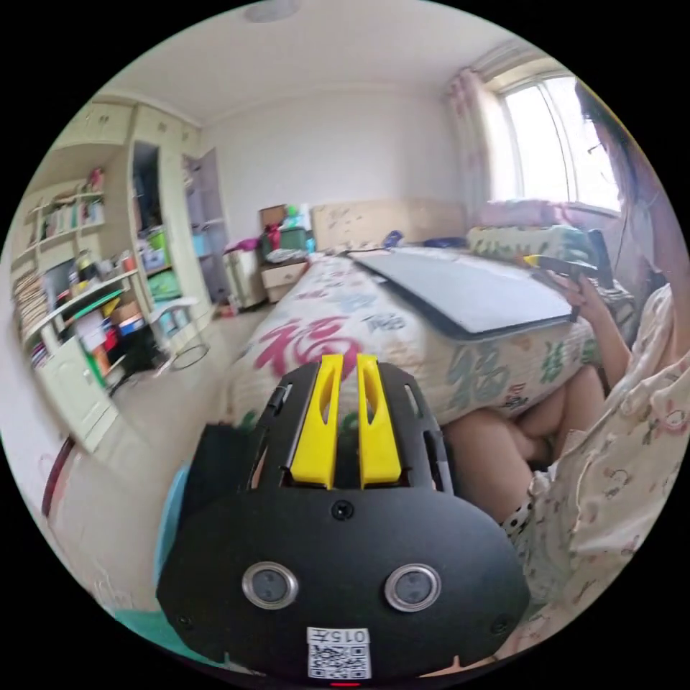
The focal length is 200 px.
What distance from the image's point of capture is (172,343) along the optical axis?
194.6 centimetres

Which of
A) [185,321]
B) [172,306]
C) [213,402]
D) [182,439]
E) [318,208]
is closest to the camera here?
[182,439]

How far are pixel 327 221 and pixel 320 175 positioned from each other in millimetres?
877

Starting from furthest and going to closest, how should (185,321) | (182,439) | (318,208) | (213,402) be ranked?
(318,208) → (185,321) → (213,402) → (182,439)

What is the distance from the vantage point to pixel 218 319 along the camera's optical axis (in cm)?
298.2

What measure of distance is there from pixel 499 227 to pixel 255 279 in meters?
3.536

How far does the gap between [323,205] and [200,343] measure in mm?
2874

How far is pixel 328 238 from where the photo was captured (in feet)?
10.191

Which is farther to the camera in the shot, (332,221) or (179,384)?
(332,221)

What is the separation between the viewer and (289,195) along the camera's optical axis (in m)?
2.793

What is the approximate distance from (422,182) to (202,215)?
3994 mm

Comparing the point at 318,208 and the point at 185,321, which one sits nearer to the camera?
the point at 185,321

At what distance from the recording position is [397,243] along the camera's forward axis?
9.726 feet

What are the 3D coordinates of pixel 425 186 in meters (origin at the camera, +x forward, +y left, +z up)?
(2.693, -1.373, 2.886)

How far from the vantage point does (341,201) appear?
2883 mm

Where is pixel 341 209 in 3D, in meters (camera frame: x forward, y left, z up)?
(2.927, 0.099, 2.384)

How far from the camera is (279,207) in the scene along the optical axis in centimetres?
277.2

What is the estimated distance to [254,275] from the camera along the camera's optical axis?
3036 millimetres

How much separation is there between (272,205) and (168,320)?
8.156ft

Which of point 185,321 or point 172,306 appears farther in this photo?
point 185,321

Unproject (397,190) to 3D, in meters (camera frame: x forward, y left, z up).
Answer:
(2.771, -0.849, 2.749)

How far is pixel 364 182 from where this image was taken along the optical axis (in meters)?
2.733

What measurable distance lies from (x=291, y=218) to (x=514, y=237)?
3.014 metres
